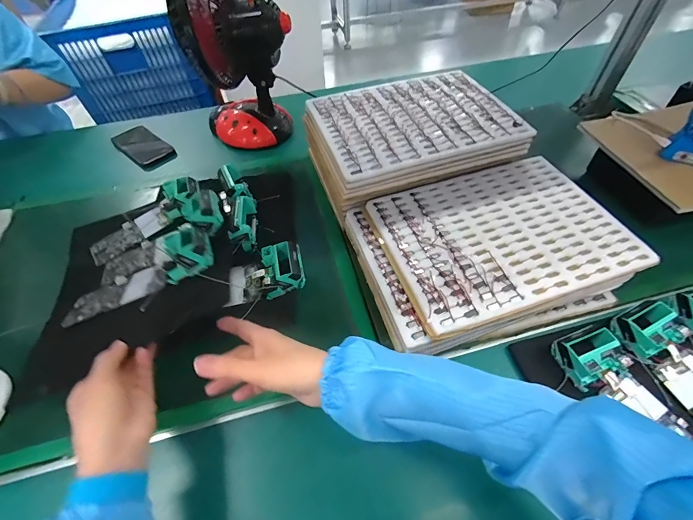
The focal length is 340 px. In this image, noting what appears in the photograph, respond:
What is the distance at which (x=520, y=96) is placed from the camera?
4.051 feet

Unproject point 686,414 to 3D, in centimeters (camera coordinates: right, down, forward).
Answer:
(38.6, 17.5, 38.9)

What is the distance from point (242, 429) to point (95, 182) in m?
0.573

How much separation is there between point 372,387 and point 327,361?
0.050 meters

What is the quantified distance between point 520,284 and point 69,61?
1402 millimetres

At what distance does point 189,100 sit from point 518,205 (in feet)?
4.129

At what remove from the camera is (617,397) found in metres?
0.405

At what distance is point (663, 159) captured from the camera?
55.8 cm

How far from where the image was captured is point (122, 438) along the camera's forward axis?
11.86 inches

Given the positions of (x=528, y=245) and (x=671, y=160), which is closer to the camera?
(x=528, y=245)

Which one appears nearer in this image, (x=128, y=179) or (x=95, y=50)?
(x=128, y=179)

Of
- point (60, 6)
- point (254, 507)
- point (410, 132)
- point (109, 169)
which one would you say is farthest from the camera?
point (60, 6)

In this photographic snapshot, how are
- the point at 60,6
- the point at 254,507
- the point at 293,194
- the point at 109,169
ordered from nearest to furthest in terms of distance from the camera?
the point at 254,507
the point at 293,194
the point at 109,169
the point at 60,6

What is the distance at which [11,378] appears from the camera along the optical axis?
438 millimetres

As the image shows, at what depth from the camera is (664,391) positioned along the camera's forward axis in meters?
0.405

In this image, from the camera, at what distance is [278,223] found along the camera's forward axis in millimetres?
585

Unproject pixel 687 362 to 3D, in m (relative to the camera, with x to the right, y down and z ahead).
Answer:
(0.418, 0.126, 0.420)

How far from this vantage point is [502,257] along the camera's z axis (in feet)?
1.471

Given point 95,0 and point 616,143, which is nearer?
point 616,143

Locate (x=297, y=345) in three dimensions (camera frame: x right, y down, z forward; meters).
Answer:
(-0.049, 0.086, 0.344)

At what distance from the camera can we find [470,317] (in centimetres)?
39.8

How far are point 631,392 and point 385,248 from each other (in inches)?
13.41

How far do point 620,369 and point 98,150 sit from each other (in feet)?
3.256
